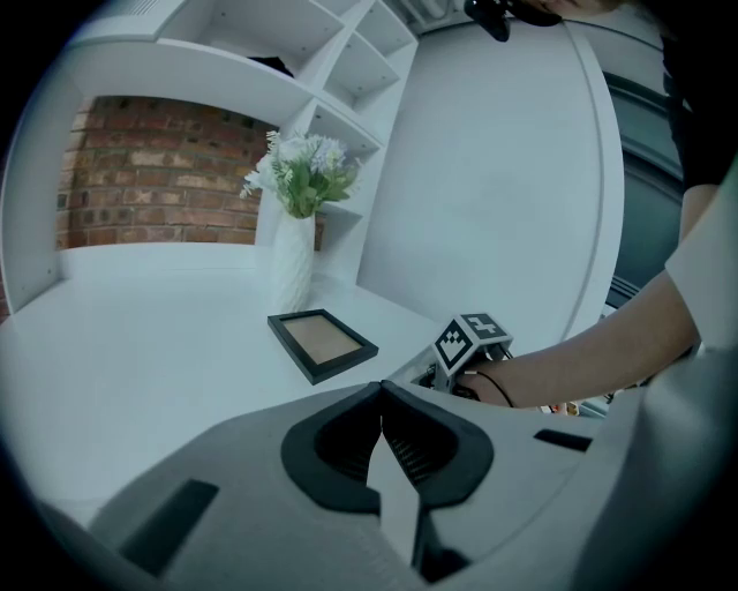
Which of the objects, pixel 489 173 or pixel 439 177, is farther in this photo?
pixel 439 177

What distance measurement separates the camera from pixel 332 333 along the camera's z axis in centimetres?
27.6

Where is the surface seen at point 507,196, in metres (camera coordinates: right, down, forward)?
(0.511, -0.372, 0.508)

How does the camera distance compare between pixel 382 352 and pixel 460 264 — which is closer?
pixel 382 352

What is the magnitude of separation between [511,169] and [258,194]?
3.135 ft

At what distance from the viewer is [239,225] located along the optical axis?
0.508m

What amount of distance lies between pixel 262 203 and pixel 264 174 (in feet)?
1.207

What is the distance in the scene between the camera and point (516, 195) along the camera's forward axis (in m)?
0.488

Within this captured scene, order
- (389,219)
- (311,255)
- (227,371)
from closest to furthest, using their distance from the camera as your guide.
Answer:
(227,371), (311,255), (389,219)

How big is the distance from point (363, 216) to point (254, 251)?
0.393 metres

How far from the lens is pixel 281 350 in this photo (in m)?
0.217

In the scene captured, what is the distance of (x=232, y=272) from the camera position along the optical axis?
1.404 feet

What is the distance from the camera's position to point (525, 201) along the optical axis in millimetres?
471

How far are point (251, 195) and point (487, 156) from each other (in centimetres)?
92.6

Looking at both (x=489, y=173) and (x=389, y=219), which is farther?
(x=389, y=219)

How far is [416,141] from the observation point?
706 millimetres

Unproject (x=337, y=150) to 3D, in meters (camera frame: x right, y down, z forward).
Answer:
(-0.050, -0.205, 0.203)

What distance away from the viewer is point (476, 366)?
0.684 ft

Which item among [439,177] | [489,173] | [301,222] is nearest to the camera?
[301,222]

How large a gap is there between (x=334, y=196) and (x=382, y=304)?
1.034ft

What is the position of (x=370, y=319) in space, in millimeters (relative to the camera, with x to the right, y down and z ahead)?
(-4, 53, 383)

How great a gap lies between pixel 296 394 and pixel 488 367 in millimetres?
234

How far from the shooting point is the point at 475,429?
1.99 inches
